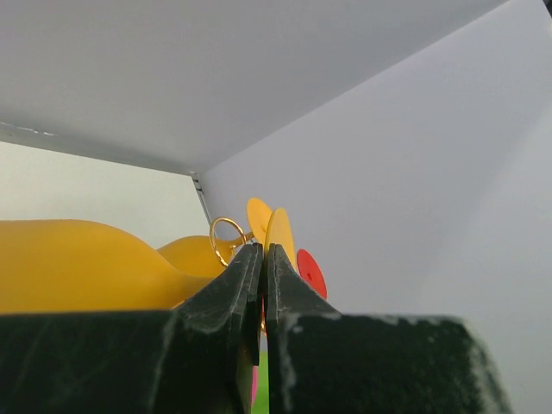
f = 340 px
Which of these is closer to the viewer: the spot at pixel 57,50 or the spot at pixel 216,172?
The spot at pixel 57,50.
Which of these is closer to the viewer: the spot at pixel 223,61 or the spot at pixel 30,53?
The spot at pixel 30,53.
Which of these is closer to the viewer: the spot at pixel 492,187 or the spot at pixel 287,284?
The spot at pixel 287,284.
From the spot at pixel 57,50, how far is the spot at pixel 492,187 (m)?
0.882 m.
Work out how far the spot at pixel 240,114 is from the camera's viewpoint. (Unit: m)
0.797 m.
